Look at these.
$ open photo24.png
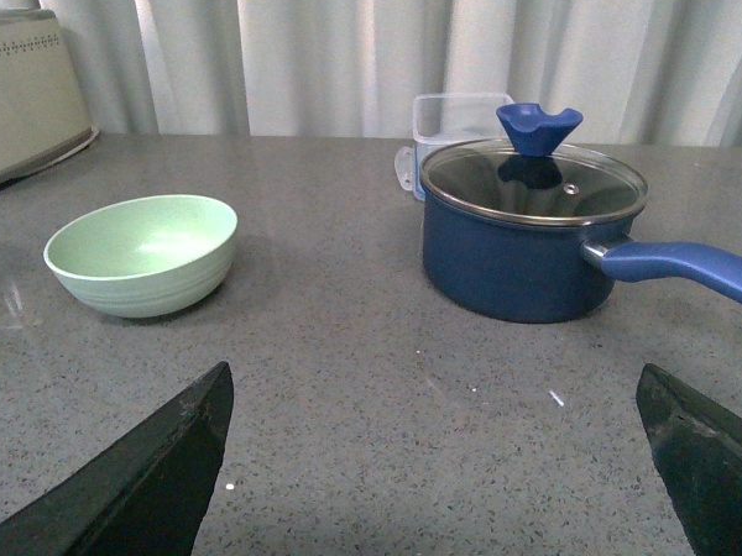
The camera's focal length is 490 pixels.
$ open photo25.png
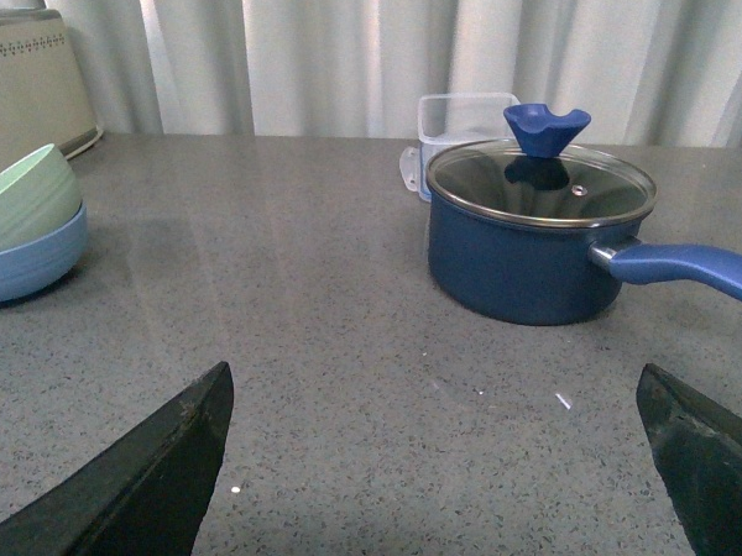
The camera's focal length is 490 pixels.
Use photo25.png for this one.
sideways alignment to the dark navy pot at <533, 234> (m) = 0.088 right
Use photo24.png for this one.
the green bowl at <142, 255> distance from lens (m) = 0.427
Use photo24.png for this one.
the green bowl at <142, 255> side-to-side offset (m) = 0.221 left
